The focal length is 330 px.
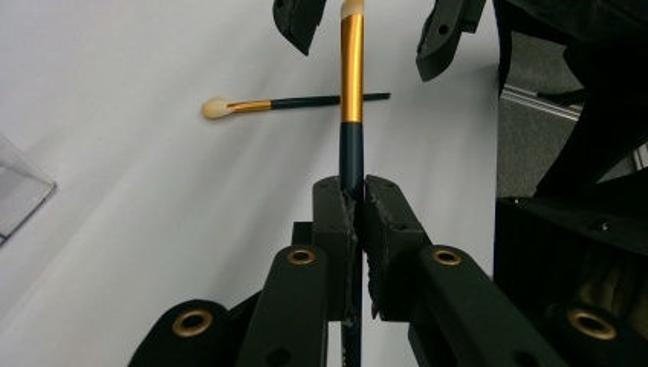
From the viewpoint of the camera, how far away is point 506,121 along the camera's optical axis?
121.2cm

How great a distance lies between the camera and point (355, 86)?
0.305 ft

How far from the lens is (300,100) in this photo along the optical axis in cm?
28.1

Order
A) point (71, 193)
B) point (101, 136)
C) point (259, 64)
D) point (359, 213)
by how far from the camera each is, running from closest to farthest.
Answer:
point (359, 213) < point (71, 193) < point (101, 136) < point (259, 64)

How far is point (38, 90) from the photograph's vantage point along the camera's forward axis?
26.8cm

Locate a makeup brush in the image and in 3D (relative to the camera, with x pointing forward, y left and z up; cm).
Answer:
(350, 92), at (9.3, -0.7, 2.6)

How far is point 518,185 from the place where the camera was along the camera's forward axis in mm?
1071

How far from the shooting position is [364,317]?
0.200 metres

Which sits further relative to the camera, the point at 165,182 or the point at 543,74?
the point at 543,74

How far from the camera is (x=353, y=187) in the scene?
92 mm

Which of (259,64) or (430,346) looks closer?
(430,346)

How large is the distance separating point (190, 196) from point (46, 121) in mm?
134

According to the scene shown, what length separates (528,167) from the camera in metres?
1.113

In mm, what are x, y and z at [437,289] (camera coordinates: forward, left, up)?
(61, -21, -20)

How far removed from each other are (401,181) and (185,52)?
9.00 inches

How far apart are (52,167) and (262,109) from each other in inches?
6.10

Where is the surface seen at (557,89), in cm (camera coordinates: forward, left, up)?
(133.5, -94.5, 38.2)

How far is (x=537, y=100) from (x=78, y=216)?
4.942 feet
